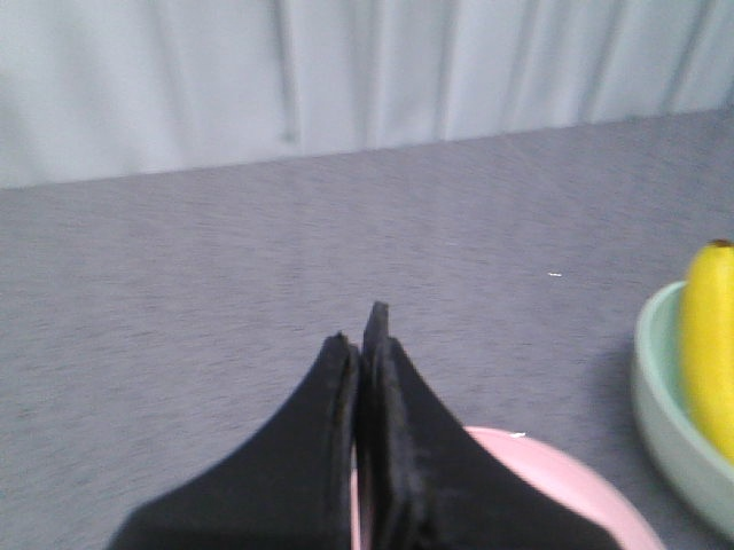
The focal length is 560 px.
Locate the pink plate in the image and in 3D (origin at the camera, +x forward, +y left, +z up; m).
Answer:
(551, 482), at (0.353, -0.114, -0.146)

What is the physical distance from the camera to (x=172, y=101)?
1.951ft

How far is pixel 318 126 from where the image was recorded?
66.0cm

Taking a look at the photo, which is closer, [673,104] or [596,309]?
[596,309]

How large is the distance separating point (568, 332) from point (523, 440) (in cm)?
14.6

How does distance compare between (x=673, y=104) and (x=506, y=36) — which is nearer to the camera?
(x=506, y=36)

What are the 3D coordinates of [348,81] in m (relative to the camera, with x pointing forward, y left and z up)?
(0.636, 0.022, 0.189)

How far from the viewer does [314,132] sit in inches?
26.13

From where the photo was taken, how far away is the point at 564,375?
0.44 m

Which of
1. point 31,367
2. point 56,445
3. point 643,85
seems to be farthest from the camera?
point 643,85

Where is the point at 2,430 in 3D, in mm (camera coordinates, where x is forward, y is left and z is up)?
(389, 251, -124)

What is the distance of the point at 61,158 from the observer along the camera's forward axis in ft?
1.99

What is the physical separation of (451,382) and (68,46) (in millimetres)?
471

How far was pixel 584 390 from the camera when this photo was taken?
0.43 meters

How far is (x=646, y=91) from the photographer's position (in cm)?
77.3

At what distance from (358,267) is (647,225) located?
0.32 metres

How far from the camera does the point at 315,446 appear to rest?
0.245 feet

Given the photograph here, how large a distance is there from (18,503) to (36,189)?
1.242 feet
